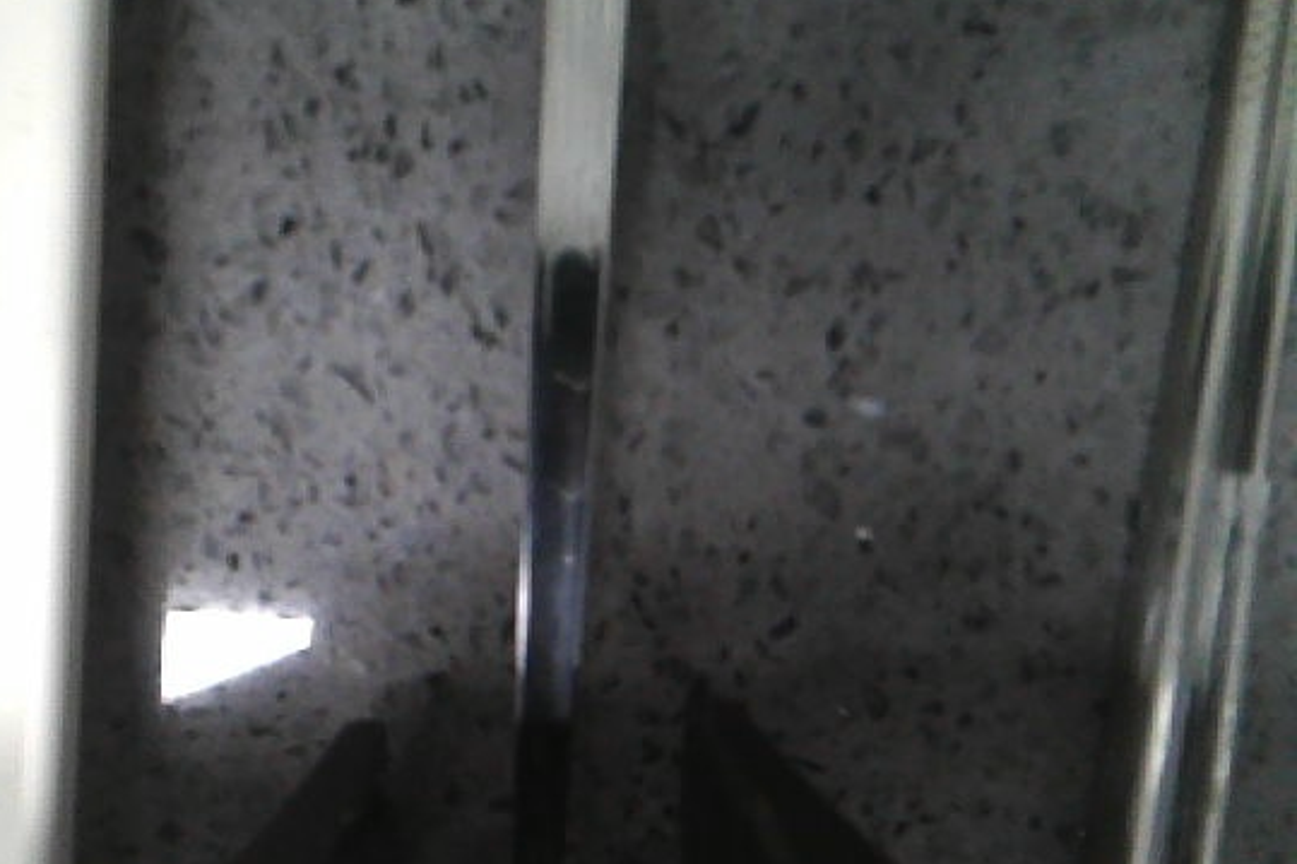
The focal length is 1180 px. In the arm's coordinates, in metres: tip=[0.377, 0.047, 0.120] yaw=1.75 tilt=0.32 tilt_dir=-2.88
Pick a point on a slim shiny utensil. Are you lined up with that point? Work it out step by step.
Slim shiny utensil: pixel (1165, 759)
Where the gripper would land: (551, 783)
Error right in the picture ~ 0.063 m
Error up in the picture ~ 0.001 m
Picture right, in the arm's axes = (cos(yaw), sin(yaw)) = (cos(1.75), sin(1.75)) = (-0.178, 0.984)
Picture up, in the arm's axes = (-sin(yaw), cos(yaw)) = (-0.984, -0.178)
Move = error right * picture right + error up * picture up = 0.063 * (-0.178, 0.984) + 0.001 * (-0.984, -0.178) = (-0.012, 0.062) m
New position = tip + move = (0.377, 0.047) + (-0.012, 0.062) = (0.365, 0.109) m
Distance to move = sqrt((-0.012)**2 + 0.062**2) = 0.063 m
Lined up (within 0.02 m)? 0.063 >= 0.02, so no
